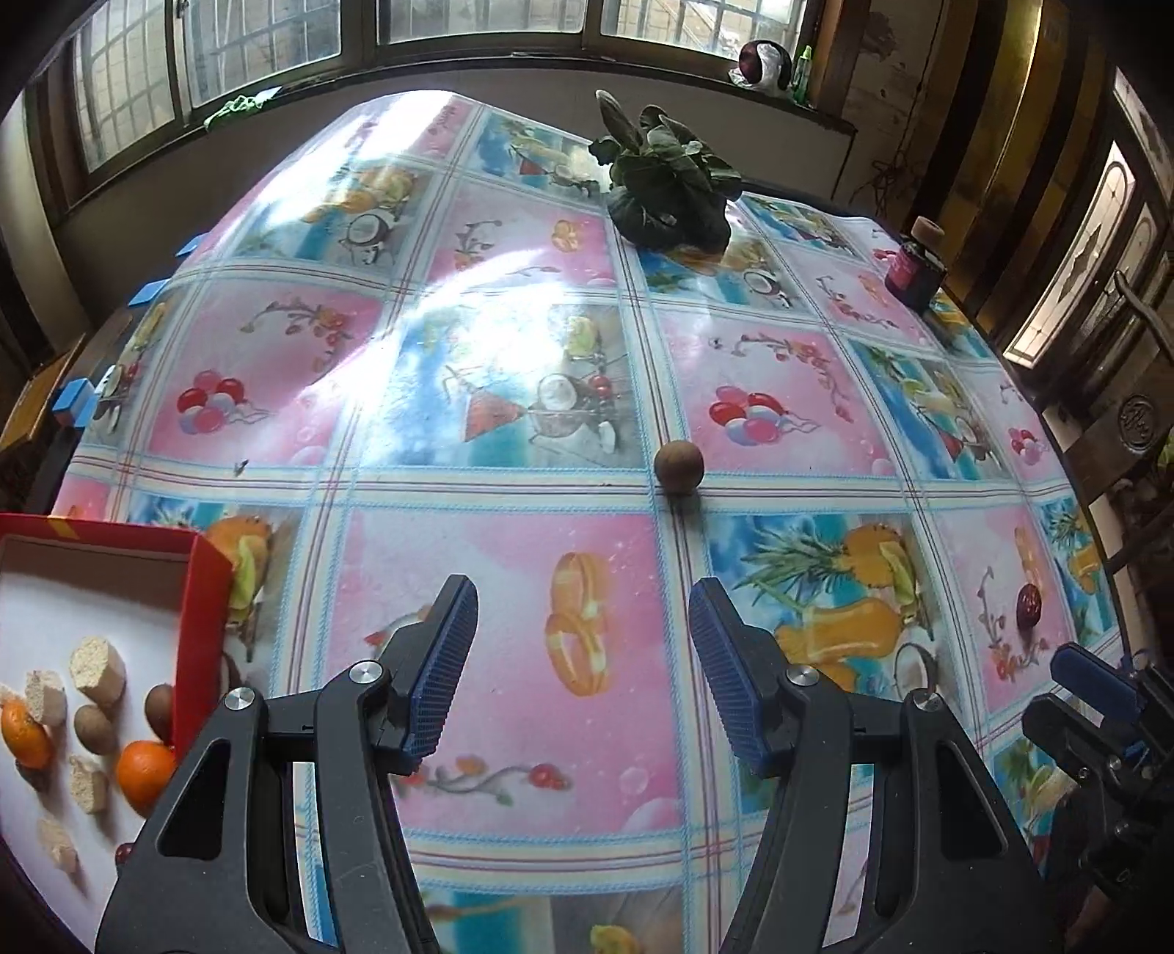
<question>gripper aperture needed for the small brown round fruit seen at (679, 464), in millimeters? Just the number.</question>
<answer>21</answer>
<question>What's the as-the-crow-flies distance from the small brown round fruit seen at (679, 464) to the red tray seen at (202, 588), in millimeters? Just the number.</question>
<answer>197</answer>
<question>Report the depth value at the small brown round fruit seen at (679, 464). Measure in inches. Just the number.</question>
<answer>7.1</answer>
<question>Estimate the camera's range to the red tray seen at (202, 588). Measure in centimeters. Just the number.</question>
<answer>12.3</answer>
